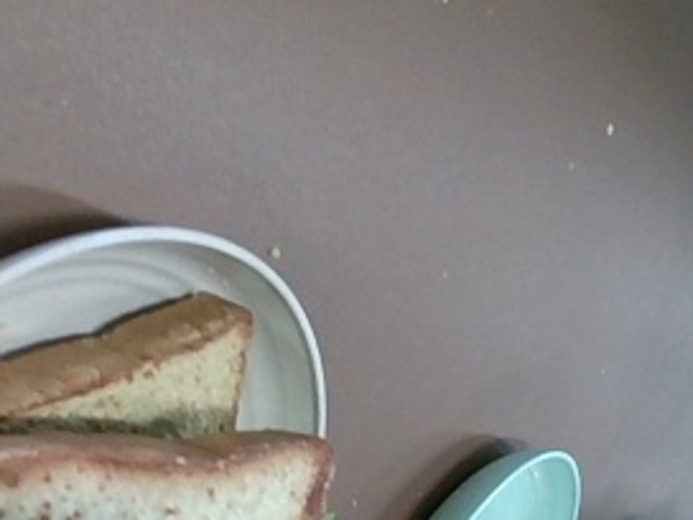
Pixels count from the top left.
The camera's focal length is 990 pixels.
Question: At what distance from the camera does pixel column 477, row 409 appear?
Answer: 0.479 metres

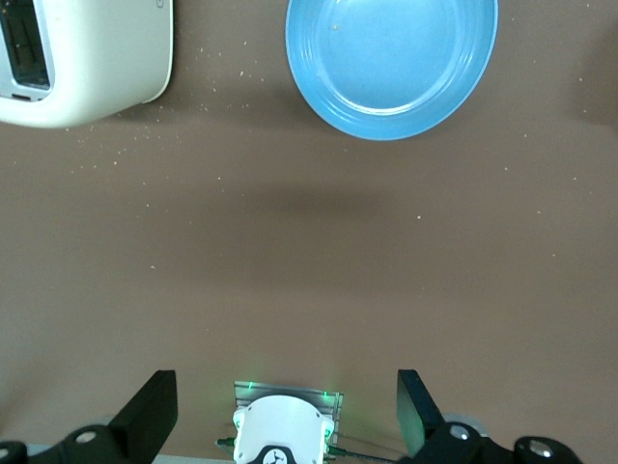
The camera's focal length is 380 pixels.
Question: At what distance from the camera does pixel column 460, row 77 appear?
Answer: 0.374 metres

